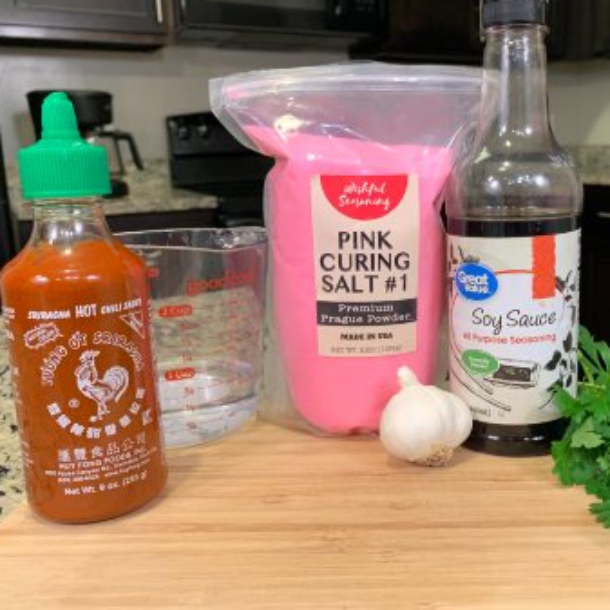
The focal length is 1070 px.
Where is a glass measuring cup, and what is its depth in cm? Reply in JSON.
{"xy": [205, 326], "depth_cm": 55.2}
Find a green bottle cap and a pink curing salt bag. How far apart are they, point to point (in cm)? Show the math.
Green bottle cap: at (62, 158), depth ≈ 42.0 cm
Pink curing salt bag: at (352, 227), depth ≈ 51.3 cm
Difference across the image ≈ 11.0 cm
Depth difference = 51.3 − 42.0 = 9.3 cm
Distance = √(difference across the image² + depth difference²) = √(11.0² + 9.3²) = 14.4 cm
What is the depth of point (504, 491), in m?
0.483
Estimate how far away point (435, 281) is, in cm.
53.3
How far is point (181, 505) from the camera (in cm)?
47.2
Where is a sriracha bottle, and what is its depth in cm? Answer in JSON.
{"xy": [80, 339], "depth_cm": 43.1}
